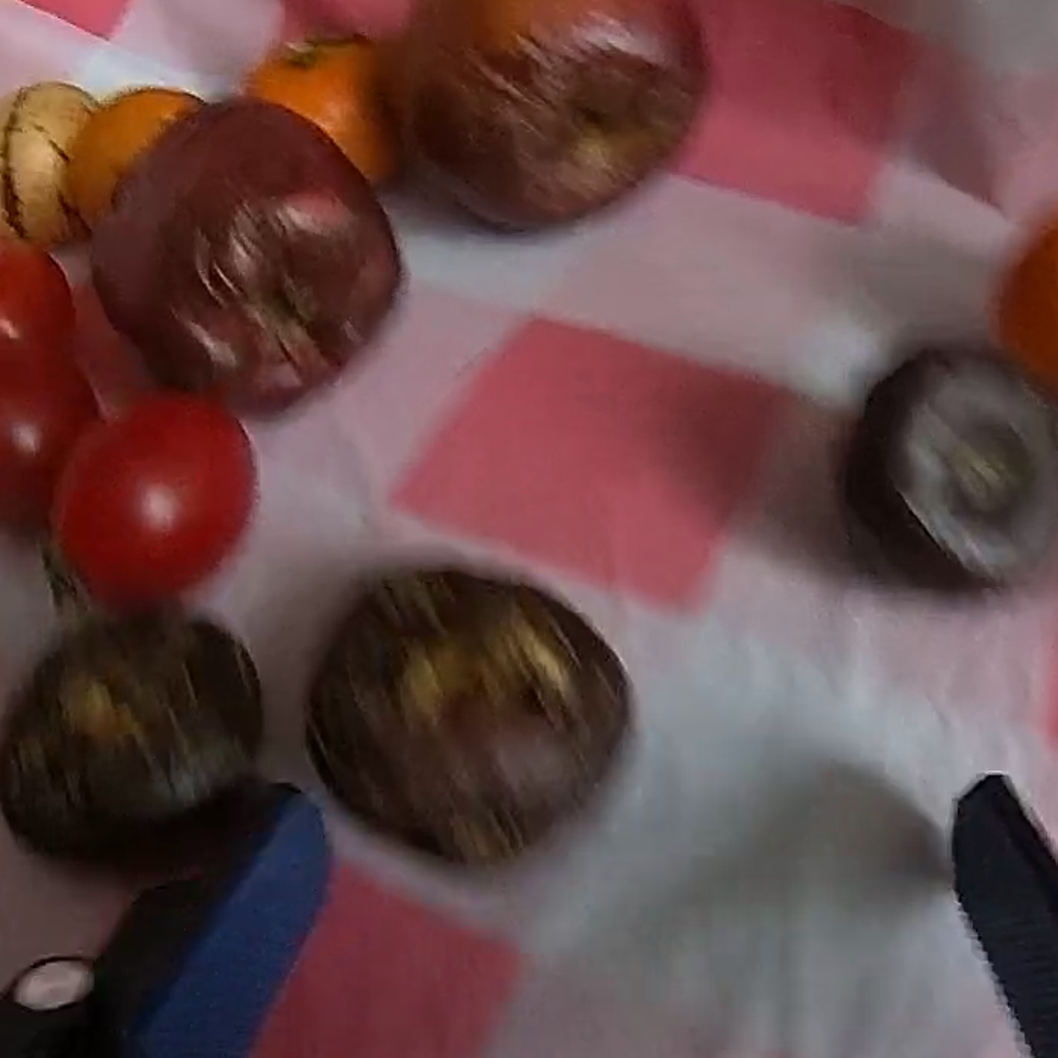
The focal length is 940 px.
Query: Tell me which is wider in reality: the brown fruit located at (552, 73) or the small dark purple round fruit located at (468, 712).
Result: the brown fruit
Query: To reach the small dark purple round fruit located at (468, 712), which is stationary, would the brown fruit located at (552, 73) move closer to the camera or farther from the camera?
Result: closer
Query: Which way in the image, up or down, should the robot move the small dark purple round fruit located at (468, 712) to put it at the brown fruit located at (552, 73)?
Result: up
